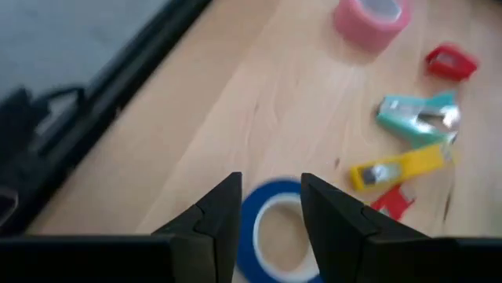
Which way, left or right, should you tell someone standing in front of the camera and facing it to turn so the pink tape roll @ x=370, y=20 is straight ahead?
left
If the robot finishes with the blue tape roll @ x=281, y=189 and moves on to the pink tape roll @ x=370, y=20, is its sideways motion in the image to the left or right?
right
